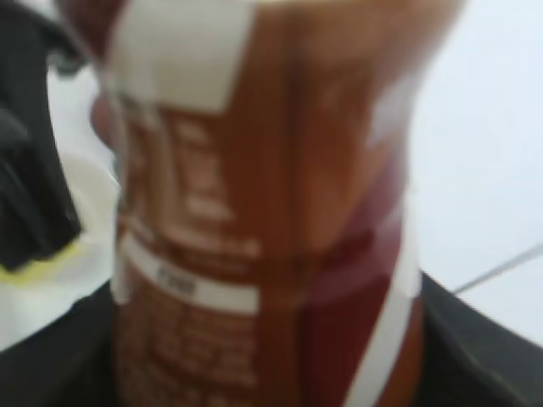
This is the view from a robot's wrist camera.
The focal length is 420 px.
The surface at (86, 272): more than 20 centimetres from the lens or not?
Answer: Yes.
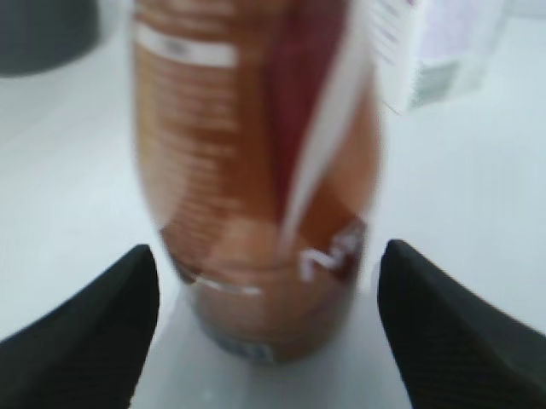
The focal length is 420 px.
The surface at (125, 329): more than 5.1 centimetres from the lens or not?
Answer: Yes.
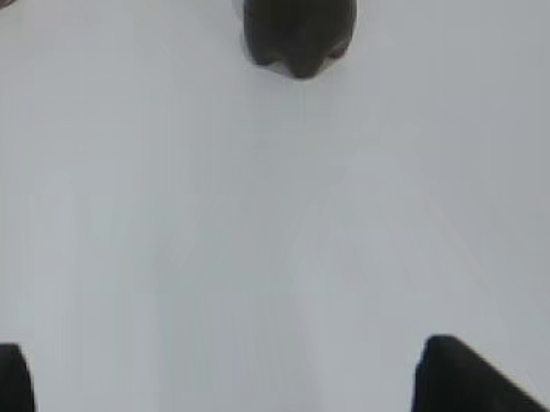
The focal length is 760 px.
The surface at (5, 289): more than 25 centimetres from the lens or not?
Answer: Yes.
